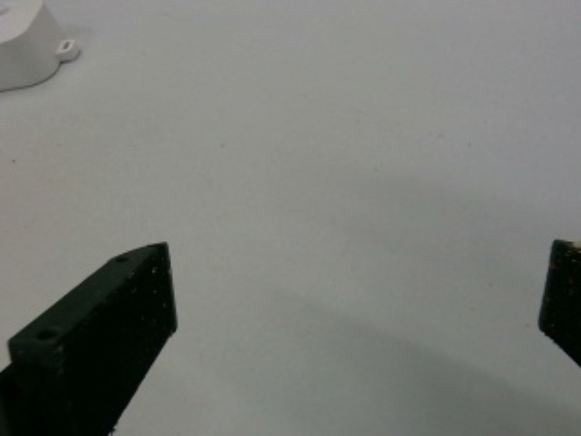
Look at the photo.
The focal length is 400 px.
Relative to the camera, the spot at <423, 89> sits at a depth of 8.4 inches.
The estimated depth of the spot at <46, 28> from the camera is 10.9 inches.
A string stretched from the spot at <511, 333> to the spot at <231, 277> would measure 4.1 inches.
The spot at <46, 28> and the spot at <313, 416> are 11.7 inches apart.
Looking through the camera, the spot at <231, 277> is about 6.3 inches away.
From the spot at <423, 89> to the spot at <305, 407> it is 6.8 inches.
